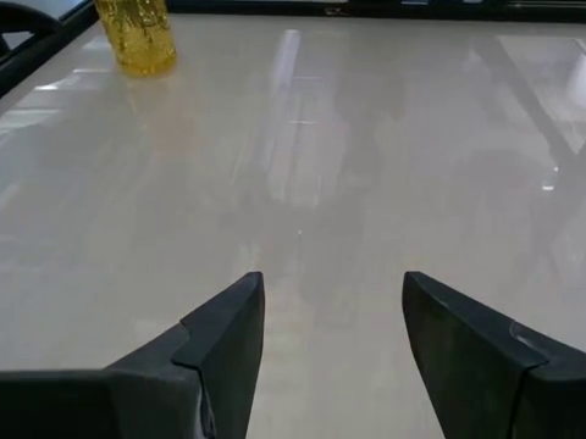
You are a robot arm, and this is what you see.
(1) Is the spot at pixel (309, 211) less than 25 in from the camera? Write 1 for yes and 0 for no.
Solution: 1
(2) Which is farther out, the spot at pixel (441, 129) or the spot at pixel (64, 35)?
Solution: The spot at pixel (64, 35).
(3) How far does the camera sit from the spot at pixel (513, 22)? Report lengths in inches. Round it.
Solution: 19 in.
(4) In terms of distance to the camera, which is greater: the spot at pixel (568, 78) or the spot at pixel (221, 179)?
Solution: The spot at pixel (568, 78).
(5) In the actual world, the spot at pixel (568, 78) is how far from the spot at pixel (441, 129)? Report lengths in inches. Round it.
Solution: 7 in.
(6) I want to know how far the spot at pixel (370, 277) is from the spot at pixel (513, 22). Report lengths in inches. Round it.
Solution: 17 in.
